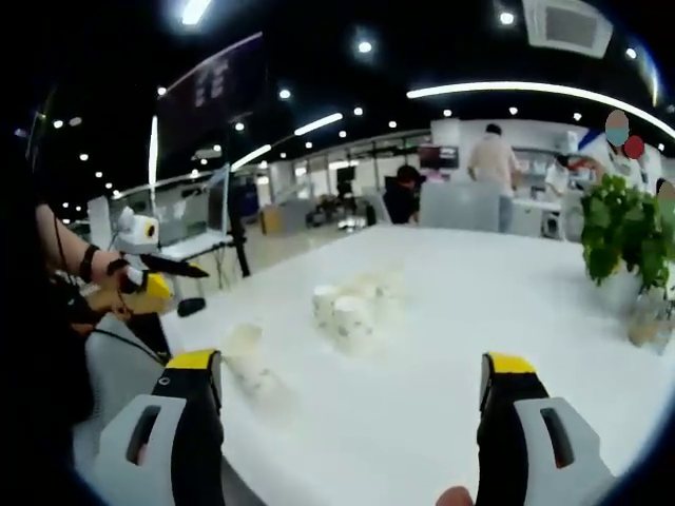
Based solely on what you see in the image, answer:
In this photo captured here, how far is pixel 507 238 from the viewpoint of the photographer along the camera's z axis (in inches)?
33.08

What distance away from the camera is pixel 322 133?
17.289 ft

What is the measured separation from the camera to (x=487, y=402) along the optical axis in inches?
2.49

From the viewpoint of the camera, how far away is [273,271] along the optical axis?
0.766 meters

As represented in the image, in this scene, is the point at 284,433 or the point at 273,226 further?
the point at 273,226

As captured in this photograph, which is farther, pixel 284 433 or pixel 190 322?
pixel 190 322

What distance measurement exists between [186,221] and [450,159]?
596.1cm

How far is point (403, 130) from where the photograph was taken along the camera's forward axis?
16.245 feet

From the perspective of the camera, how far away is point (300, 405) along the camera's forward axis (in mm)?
242

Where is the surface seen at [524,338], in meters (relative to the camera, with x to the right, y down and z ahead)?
(0.302, 0.141, 0.278)

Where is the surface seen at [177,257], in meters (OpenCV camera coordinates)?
(-0.522, 0.002, 0.539)

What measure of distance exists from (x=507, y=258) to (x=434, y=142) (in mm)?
4931

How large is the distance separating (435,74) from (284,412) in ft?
13.839

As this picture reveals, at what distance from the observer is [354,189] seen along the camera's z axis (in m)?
5.603

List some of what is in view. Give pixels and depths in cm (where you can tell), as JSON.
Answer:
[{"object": "plant", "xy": [624, 234]}, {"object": "table", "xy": [475, 316], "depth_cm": 37.7}]

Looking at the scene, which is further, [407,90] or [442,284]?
[407,90]

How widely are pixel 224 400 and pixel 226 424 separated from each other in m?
0.048

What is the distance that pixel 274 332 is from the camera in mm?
410
